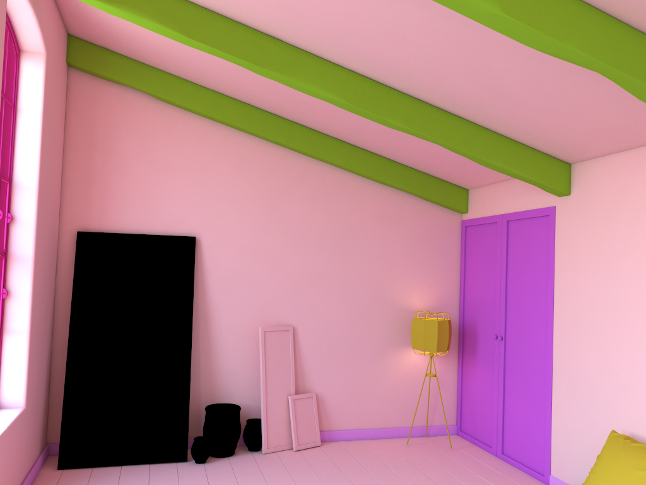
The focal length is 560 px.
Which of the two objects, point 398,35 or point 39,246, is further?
point 39,246

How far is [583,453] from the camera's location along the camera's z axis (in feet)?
15.5

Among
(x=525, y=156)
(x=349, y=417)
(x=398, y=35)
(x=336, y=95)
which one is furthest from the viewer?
(x=349, y=417)

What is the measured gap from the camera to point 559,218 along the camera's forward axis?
16.9 ft

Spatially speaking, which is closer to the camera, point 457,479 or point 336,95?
point 336,95

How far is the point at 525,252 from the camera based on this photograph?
5.64 m

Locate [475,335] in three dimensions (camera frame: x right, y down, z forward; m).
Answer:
(1.76, 0.99, 6.44)

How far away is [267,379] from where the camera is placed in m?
5.88

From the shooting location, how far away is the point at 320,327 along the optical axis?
6.27m

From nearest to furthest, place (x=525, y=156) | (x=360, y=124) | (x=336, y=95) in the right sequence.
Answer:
(x=336, y=95) → (x=525, y=156) → (x=360, y=124)

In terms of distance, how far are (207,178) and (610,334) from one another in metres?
4.11

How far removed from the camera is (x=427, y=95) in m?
4.51

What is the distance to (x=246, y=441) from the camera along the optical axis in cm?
577

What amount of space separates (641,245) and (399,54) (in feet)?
7.68

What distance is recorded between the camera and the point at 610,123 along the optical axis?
4.09 metres

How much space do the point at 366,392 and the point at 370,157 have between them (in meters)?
2.68

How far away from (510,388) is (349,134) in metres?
3.13

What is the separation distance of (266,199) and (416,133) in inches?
81.8

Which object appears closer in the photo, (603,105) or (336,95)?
(603,105)

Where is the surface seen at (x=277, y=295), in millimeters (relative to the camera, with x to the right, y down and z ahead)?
(-503, 508, 6147)

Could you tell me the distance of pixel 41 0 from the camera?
4.33 metres

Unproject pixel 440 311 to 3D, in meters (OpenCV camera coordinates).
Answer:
(1.41, 0.75, 6.70)

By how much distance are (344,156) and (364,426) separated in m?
3.07
